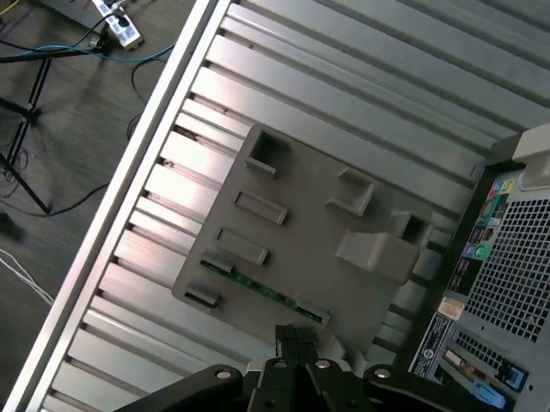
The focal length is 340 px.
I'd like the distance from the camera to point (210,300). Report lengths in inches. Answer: Somewhere near 13.4 inches.
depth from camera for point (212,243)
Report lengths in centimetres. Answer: Estimated at 35.9 centimetres.
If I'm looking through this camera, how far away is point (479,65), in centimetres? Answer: I'd say 37.3 centimetres.
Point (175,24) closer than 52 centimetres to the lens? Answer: no
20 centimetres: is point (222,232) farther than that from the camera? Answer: yes
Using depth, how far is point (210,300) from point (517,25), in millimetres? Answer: About 448 millimetres.
